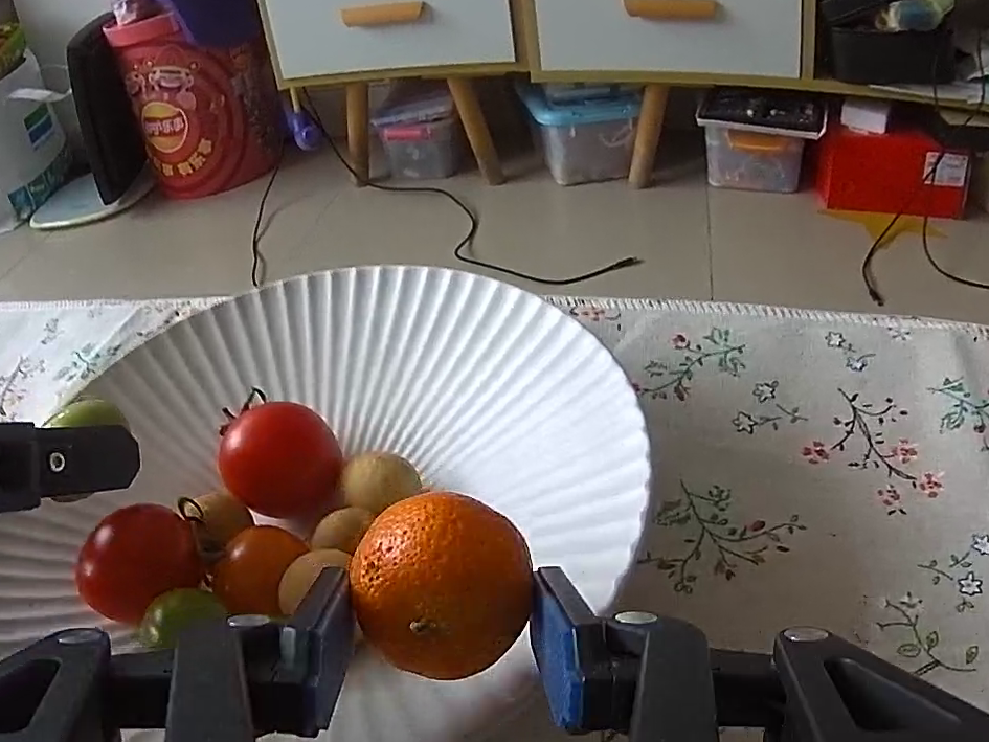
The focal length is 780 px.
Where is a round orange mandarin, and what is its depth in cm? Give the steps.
Position in the image: (442, 583)
Opposite edges: (361, 537), (519, 634)
Apparent span = sqrt((519 - 361)**2 + (634 - 537)**2) = 185 px
Actual span ~ 3.3 cm
Distance = focal length * actual span / apparent span = 780 * 3.3 / 185 = 13.9 cm
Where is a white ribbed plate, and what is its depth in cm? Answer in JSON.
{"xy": [499, 363], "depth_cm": 26.4}
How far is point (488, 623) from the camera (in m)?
0.129
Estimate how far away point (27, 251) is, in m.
1.324
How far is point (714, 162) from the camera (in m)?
1.062
